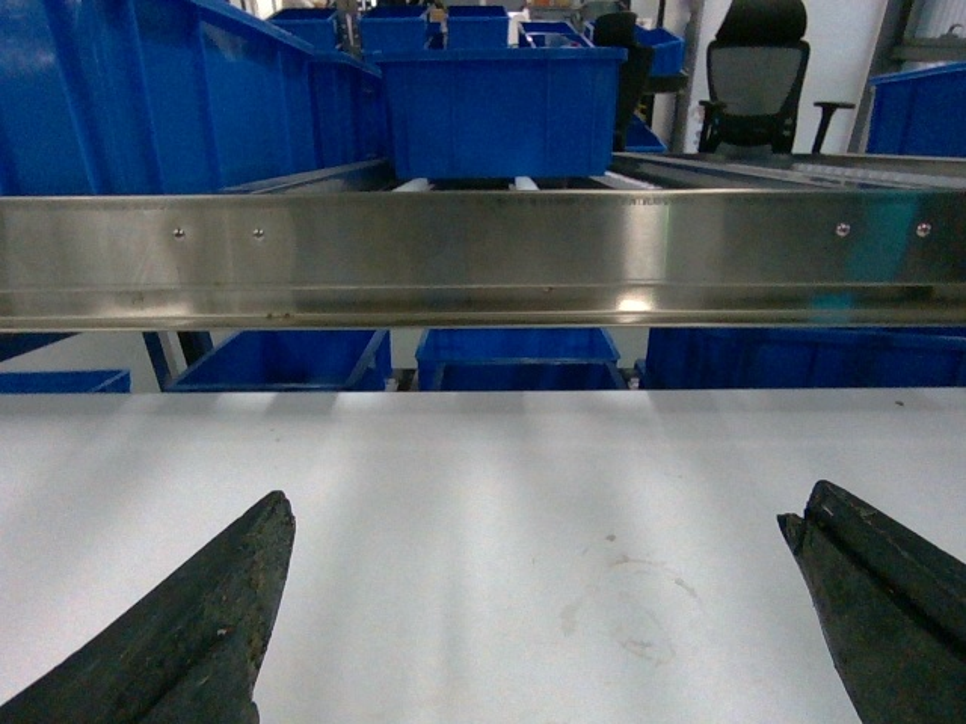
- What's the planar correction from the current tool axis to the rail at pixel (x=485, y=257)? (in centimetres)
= left by 1.8, down by 7.9
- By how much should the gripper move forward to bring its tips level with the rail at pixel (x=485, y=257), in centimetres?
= 34.7
